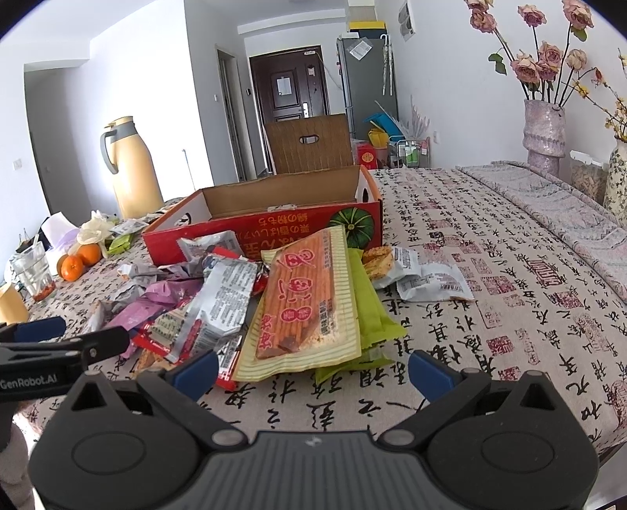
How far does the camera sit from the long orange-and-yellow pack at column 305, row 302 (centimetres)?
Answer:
Around 23.2 centimetres
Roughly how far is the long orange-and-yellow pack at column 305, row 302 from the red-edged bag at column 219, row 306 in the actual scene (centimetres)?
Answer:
Around 7.0 centimetres
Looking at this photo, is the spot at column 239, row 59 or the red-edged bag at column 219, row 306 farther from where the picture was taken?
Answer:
The spot at column 239, row 59
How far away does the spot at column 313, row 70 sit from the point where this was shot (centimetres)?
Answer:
Around 382.4 centimetres
